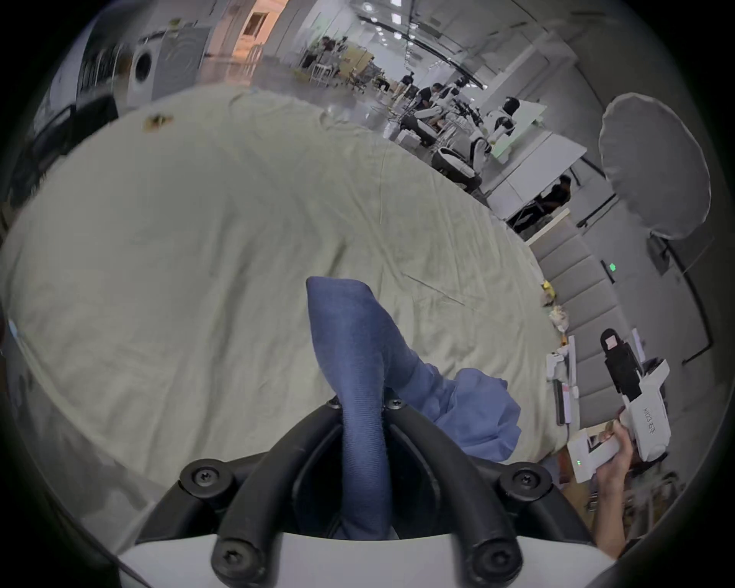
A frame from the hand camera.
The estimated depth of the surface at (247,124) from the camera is 386 mm.
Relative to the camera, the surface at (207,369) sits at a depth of 166 mm.
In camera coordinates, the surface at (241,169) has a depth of 306 mm.
